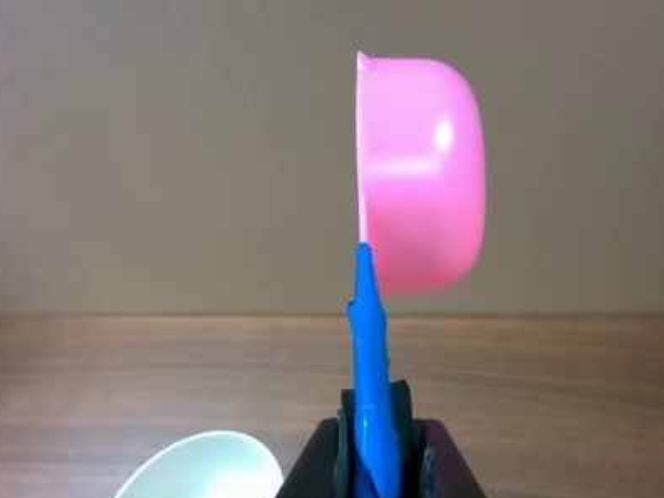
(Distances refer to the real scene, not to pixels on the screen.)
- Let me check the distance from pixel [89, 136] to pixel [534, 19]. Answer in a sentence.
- The 3D distance between pixel [89, 136] and pixel [534, 19] comes to 50.4 centimetres.
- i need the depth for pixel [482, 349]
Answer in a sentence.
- The picture puts pixel [482, 349] at a depth of 63.1 centimetres.
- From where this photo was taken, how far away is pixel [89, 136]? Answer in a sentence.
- Pixel [89, 136] sits 65.9 centimetres from the camera.
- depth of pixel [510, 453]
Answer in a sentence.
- The distance from the camera to pixel [510, 453] is 52.4 centimetres.
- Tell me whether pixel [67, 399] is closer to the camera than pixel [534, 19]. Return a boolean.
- False
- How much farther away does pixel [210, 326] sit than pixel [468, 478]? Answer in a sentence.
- With pixel [468, 478] set to zero depth, pixel [210, 326] sits at 73.9 centimetres.
